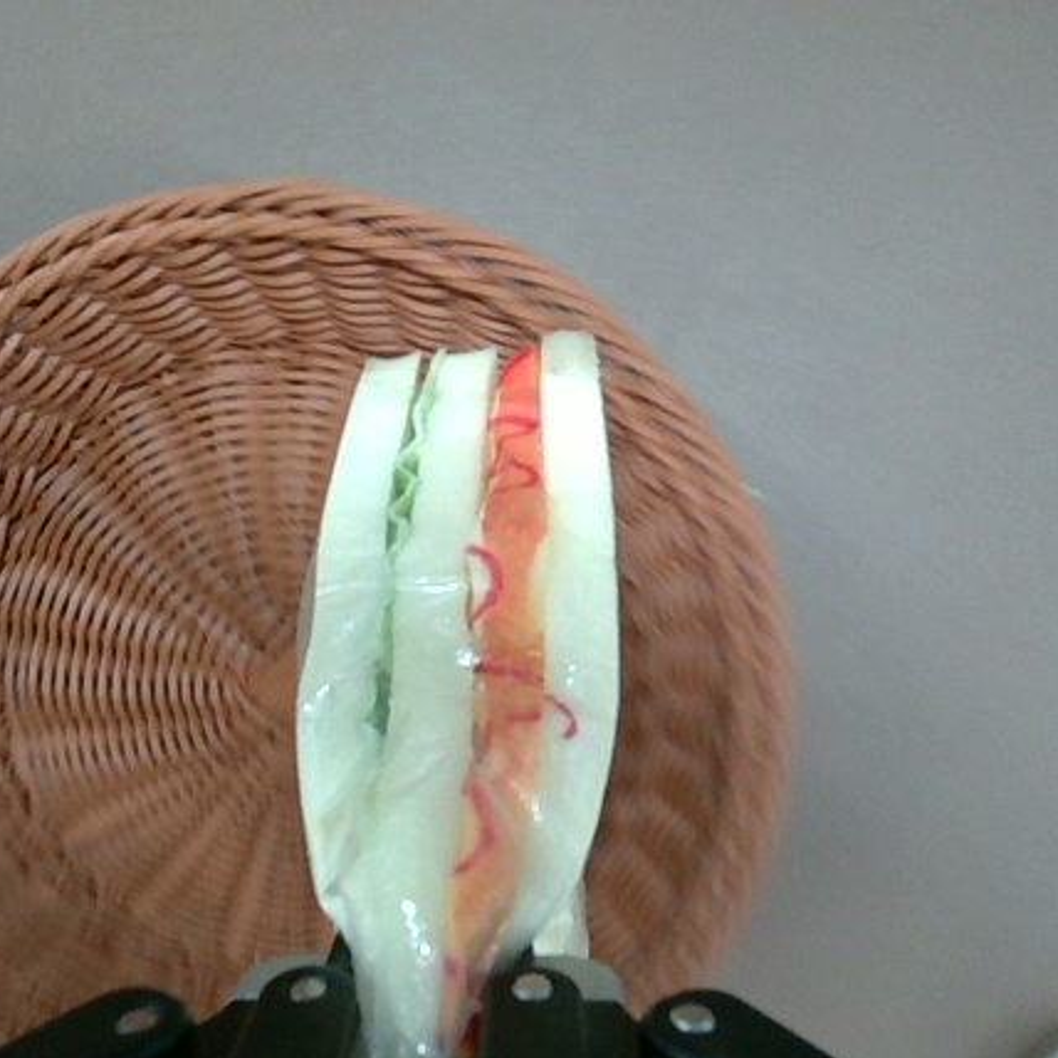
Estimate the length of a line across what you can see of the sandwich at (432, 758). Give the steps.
Physical size ≈ 4.6 cm
Opposite edges: (297, 758), (611, 758)
Size in pixels = 611 − 297 = 314 px
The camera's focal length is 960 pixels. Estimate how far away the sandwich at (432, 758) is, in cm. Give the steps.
Distance = focal length × physical size ÷ size in pixels = 960 × 4.6 ÷ 314 = 14.1 cm
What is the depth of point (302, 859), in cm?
32.4
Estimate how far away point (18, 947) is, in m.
0.309
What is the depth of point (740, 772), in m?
0.274
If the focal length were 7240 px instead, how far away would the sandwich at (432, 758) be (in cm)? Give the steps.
Distance = focal length × physical size ÷ size in pixels = 7240 × 4.6 ÷ 314 = 106.1 cm
